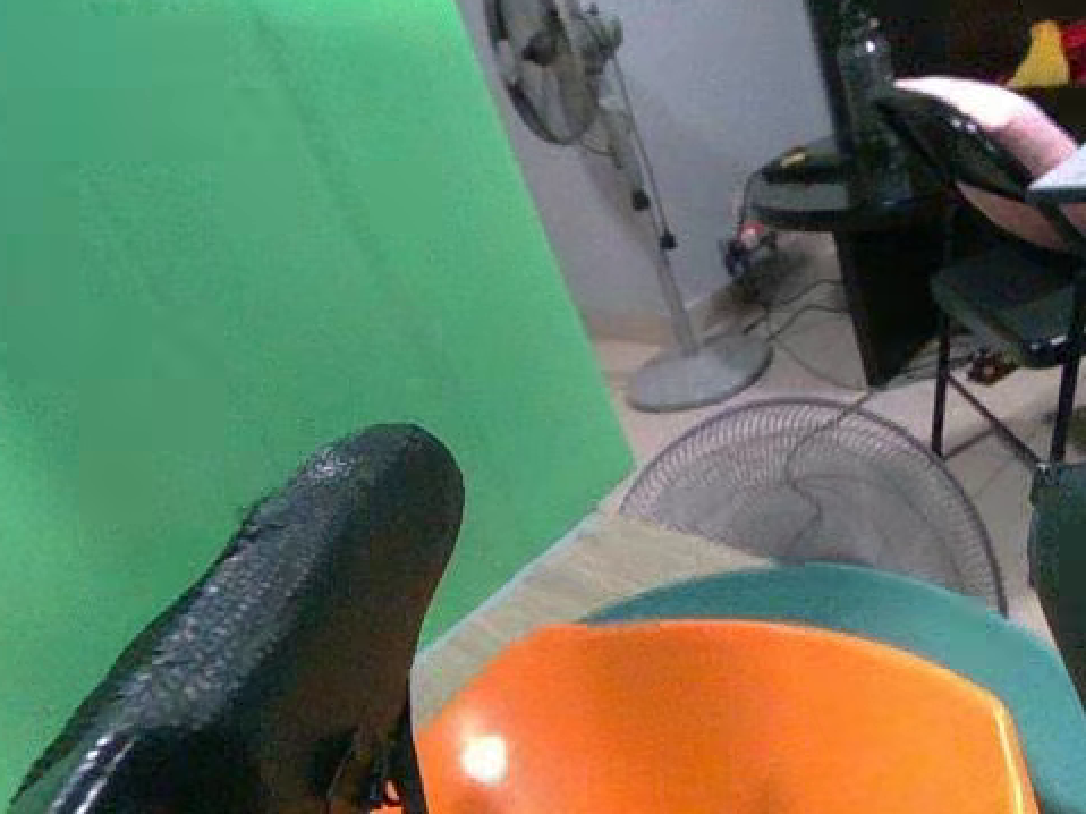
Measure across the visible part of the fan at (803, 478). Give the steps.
True span ≈ 32.9 cm
Edges: (668, 448), (979, 519)
Apparent span = sqrt((979 - 668)^2 + (519 - 448)^2) = 319 px
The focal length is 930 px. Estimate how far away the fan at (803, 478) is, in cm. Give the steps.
Depth = focal length * true span / apparent span = 930 * 32.9 / 319 = 95.9 cm
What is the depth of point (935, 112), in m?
1.10
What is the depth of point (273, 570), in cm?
6.8
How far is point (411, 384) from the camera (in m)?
0.40
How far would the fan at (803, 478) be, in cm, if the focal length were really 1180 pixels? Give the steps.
Depth = focal length * true span / apparent span = 1180 * 32.9 / 319 = 121.7 cm
